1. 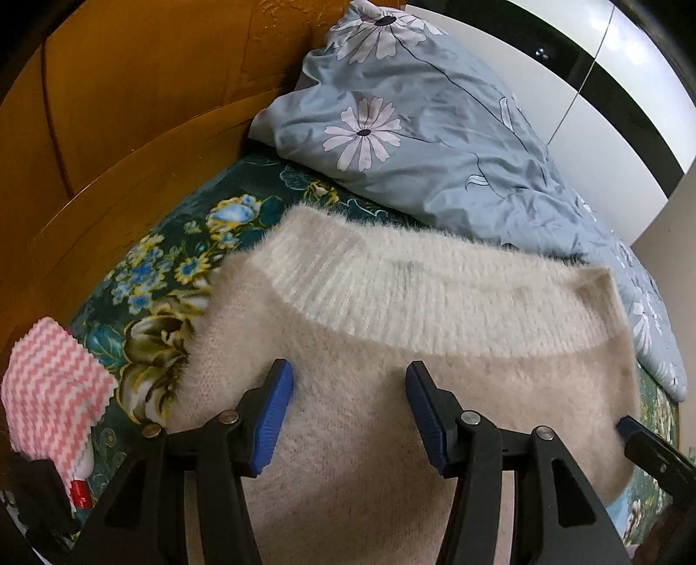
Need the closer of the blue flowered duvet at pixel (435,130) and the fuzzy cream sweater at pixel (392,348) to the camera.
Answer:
the fuzzy cream sweater
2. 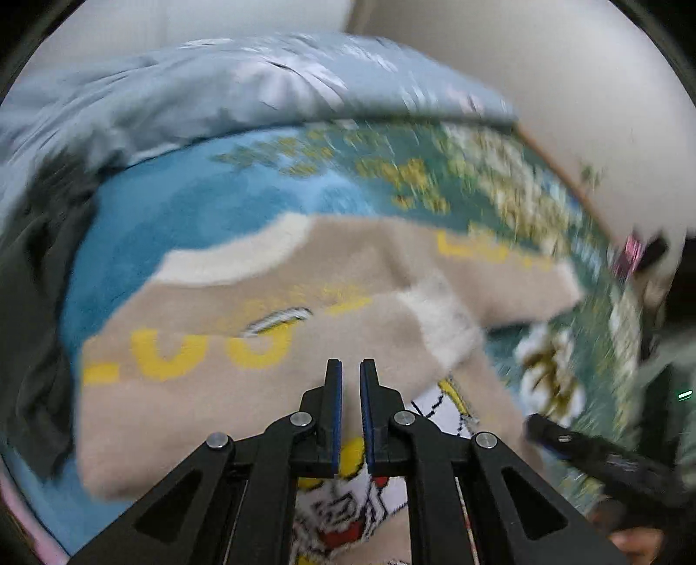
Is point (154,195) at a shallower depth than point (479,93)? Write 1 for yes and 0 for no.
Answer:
1
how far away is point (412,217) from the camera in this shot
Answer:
approximately 31.1 cm
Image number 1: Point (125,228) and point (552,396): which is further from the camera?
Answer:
point (125,228)
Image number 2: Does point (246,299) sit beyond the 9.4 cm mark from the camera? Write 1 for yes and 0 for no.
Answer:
1
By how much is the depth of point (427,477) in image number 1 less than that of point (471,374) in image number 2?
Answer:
12.1 cm
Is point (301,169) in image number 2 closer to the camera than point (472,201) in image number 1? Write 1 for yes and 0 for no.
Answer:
1
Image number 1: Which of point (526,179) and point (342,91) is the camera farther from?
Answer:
point (526,179)
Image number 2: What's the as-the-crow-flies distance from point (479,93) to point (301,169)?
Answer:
approximately 65.4 cm
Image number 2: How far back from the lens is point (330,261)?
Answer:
approximately 22.7 cm
